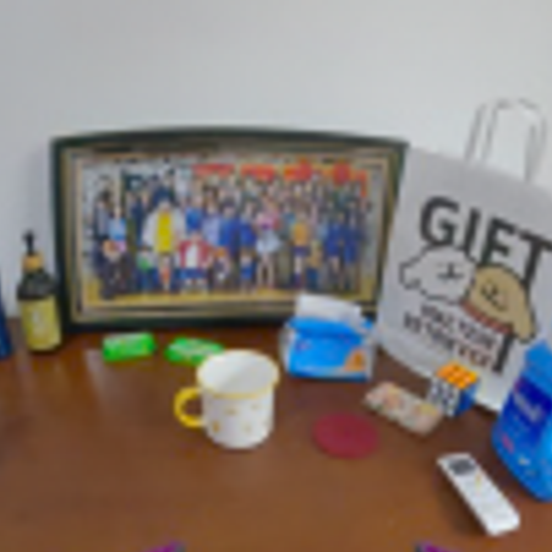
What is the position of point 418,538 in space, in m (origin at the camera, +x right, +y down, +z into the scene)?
(0.153, 0.276, 0.440)

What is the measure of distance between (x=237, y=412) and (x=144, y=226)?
1.272 feet

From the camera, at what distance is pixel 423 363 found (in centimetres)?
73.0

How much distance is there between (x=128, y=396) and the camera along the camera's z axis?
0.645 m

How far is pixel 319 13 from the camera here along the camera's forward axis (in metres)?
0.733

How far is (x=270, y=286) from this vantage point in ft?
2.757

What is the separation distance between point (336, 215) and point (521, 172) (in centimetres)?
41.1

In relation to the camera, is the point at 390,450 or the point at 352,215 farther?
the point at 352,215

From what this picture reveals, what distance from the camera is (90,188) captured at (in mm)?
750

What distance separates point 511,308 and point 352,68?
0.483m

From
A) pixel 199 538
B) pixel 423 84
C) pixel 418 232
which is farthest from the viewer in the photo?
pixel 423 84

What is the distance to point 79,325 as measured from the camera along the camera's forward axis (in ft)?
2.568

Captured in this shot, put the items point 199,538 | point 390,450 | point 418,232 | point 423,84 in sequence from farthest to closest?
point 423,84
point 418,232
point 390,450
point 199,538

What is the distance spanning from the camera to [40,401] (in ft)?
2.027

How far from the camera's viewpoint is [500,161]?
0.863 metres

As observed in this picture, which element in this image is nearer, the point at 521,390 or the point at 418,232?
the point at 521,390

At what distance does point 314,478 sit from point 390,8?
773mm

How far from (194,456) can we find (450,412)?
0.367m

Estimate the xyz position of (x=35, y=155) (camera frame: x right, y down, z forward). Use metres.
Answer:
(-0.420, -0.229, 0.748)

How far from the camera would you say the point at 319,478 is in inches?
20.52

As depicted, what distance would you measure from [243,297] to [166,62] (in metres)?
0.434

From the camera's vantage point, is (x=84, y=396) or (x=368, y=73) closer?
(x=84, y=396)

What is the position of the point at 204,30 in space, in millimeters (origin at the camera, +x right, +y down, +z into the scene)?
(-122, -420, 720)
